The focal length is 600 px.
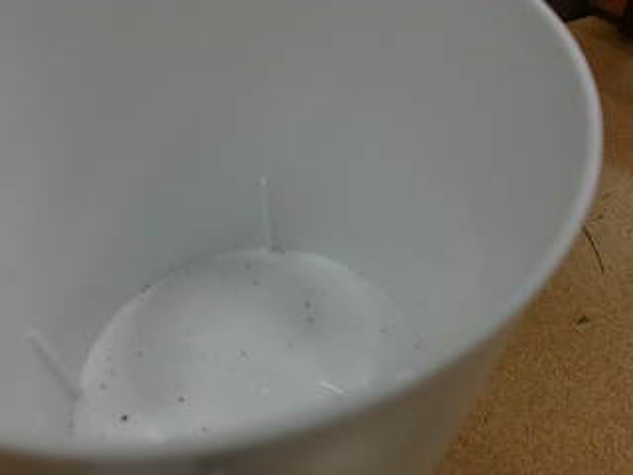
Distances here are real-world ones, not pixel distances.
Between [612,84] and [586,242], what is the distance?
276 mm

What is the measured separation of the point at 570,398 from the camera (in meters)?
0.37

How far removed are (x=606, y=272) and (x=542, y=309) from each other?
0.07 metres

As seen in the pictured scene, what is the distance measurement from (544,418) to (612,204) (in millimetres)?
226

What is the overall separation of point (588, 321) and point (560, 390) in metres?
0.07

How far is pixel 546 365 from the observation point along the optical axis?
0.39m

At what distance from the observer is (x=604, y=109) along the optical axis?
0.62 meters

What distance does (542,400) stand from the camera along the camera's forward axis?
37.0 centimetres

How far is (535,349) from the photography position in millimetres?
399

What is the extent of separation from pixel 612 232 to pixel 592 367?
0.458 feet

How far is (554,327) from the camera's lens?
1.351 ft

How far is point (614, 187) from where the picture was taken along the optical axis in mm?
525

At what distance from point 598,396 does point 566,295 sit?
0.08 metres

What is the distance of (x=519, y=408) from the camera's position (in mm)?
366

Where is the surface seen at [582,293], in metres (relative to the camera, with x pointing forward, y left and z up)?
(0.434, -0.182, -0.041)

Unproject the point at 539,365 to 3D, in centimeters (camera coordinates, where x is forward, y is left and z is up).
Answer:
(38.9, -13.6, -8.2)

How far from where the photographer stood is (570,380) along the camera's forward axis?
1.246ft

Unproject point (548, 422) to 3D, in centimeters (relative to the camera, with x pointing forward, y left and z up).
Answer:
(35.9, -13.1, -10.9)
